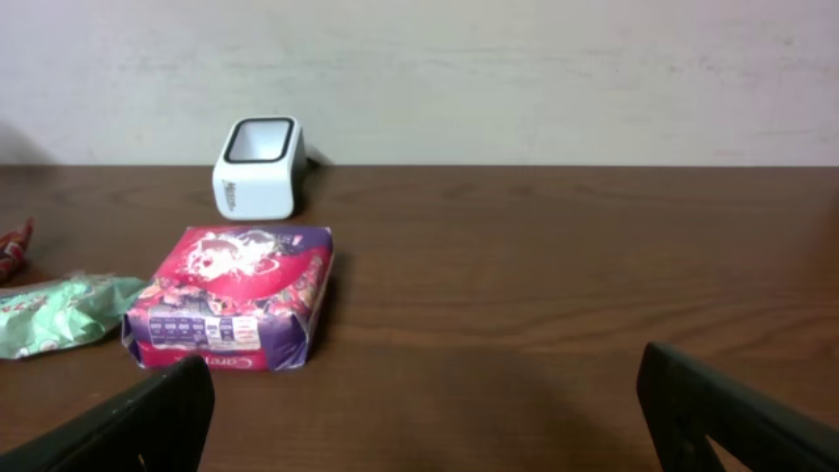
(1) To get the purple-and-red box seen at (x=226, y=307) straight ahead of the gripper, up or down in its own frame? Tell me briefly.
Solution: Move the gripper down.
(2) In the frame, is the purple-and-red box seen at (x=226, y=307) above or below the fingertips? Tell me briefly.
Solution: In the frame, the purple-and-red box seen at (x=226, y=307) is above the fingertips.
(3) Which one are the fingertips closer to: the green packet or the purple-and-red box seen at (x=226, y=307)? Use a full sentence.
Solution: Comparing the green packet with the purple-and-red box, the fingertips are nearer to the purple-and-red box.
